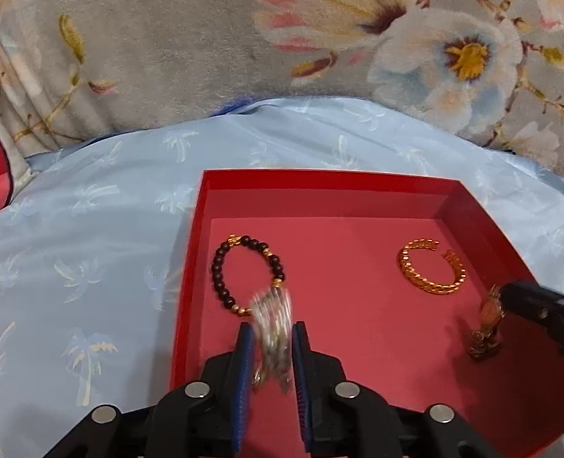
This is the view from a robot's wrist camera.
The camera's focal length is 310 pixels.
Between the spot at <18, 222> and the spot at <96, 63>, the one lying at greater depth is the spot at <96, 63>.
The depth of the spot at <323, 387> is 8 centimetres.
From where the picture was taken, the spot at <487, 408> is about 14 centimetres away.
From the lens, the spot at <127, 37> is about 27 centimetres away.
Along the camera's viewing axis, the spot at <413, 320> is 20 centimetres out.
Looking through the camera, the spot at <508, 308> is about 15 centimetres away.
